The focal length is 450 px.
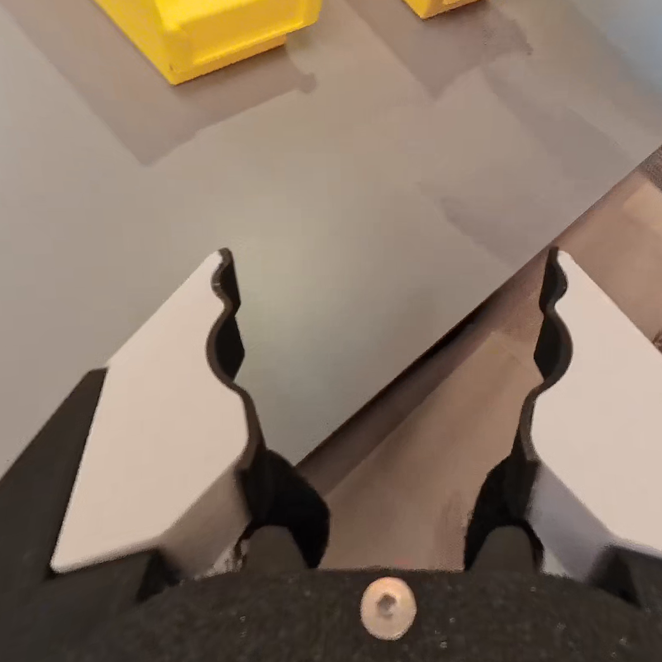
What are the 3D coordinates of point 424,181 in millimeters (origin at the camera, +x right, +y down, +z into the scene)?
(58, -93, 263)

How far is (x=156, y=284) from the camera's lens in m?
0.222

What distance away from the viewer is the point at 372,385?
0.217m

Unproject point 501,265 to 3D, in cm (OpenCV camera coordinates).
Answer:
(10.2, -4.0, 25.0)

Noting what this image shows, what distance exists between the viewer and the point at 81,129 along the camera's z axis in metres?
0.244

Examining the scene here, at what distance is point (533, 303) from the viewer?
0.285 metres

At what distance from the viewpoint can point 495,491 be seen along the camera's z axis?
0.234 metres

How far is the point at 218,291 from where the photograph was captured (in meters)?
0.114

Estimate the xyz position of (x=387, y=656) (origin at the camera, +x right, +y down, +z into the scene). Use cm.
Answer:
(0.6, 3.3, 4.9)

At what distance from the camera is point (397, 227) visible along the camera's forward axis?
250 millimetres

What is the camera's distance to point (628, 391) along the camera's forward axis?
0.077 meters

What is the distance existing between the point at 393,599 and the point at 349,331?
0.174 metres

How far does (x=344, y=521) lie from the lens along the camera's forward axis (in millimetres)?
231
